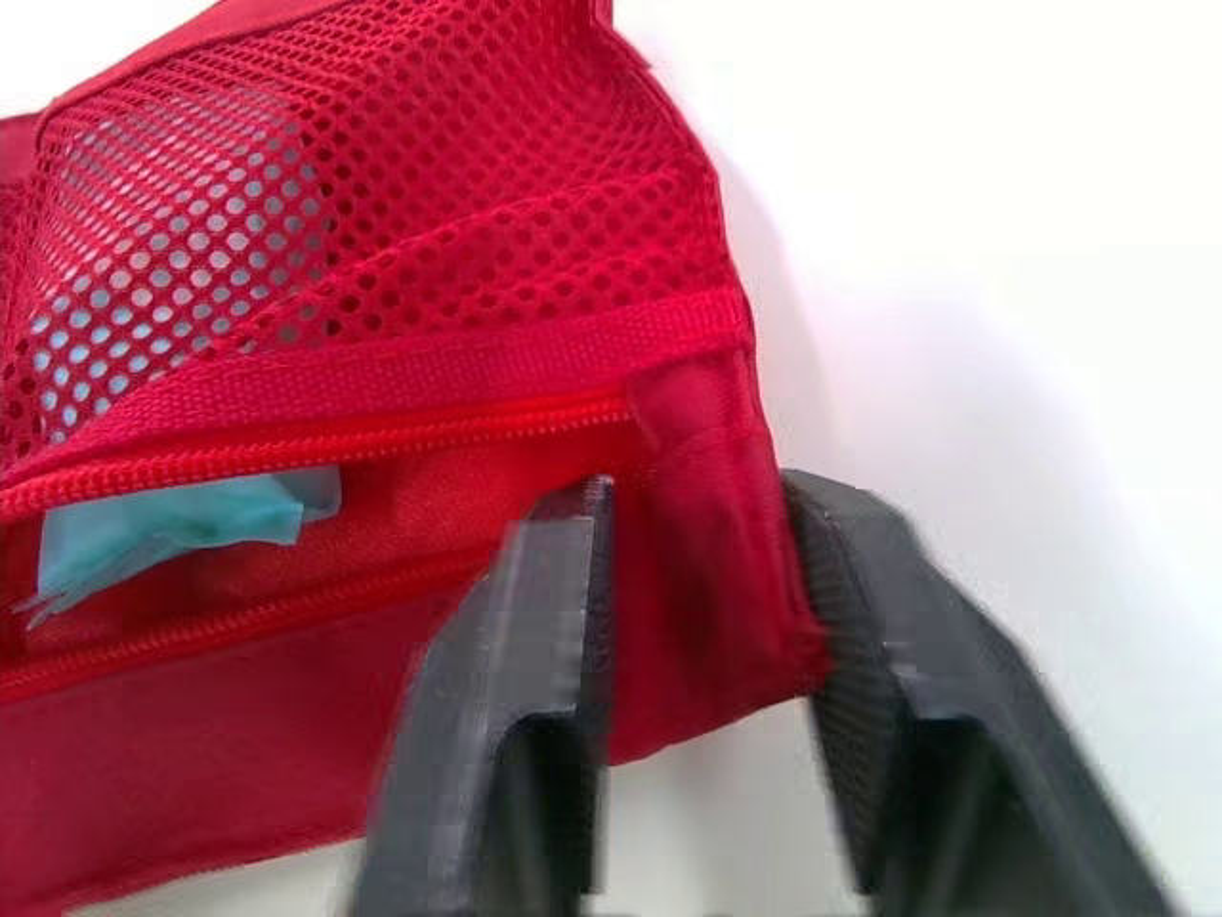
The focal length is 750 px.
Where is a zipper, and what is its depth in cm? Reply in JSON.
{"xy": [327, 449], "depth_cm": 9.5}
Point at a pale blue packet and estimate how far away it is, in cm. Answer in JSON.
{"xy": [174, 537], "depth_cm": 10.8}
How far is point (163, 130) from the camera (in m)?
0.130
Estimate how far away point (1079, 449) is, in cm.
11.1
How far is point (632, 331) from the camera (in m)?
0.099
